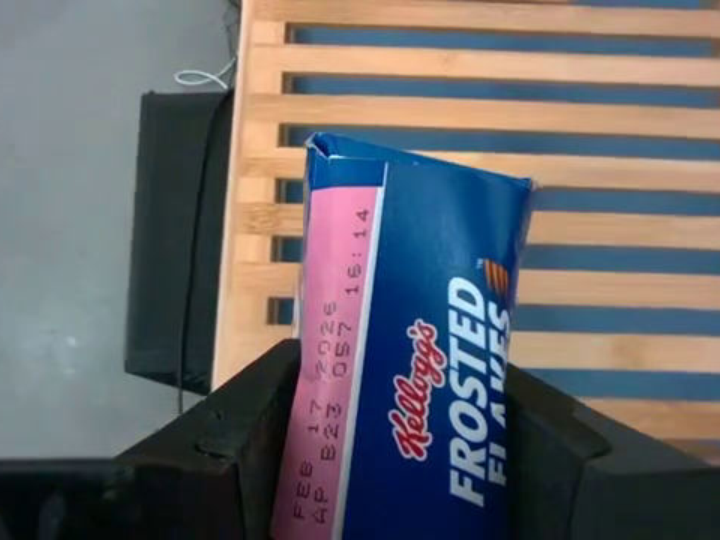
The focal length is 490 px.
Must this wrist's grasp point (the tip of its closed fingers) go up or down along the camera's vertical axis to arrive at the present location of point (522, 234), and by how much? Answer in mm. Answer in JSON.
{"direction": "up", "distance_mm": 26}

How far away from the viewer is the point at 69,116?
4.244ft

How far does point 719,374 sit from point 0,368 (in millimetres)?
1429

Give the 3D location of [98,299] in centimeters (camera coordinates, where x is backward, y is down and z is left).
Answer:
(-120.2, 7.5, 67.1)

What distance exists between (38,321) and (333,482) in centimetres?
138.1

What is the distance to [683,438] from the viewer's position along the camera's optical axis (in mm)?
205

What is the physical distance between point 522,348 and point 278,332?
103mm

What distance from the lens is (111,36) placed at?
1.351 meters

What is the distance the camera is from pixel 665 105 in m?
0.244

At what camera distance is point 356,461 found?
0.073 meters

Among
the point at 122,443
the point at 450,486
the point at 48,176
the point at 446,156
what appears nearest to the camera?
the point at 450,486

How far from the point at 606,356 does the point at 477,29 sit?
0.538ft

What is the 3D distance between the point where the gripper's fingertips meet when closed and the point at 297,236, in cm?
11.1

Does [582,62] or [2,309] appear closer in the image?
[582,62]

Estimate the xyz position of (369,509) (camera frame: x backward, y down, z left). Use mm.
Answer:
(-72, 36, -1)

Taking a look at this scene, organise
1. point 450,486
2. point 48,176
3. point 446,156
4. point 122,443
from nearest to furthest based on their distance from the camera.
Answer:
point 450,486
point 446,156
point 122,443
point 48,176

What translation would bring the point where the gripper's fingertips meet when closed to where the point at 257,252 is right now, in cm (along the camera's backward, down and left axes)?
(-9.9, -2.8, 4.8)

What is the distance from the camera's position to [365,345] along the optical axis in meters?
0.076

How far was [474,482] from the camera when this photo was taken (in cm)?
7.5

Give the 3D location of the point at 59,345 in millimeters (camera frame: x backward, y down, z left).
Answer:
(-1175, 191, 760)

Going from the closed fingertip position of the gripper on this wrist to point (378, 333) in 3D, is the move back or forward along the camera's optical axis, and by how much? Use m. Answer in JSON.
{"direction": "back", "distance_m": 0.033}

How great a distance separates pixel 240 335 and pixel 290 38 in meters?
0.147

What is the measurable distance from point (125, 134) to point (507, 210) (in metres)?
1.431

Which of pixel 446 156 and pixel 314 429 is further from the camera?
pixel 446 156

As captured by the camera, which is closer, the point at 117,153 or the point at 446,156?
the point at 446,156

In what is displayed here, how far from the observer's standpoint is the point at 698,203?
0.763 ft

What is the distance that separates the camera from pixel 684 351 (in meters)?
0.213
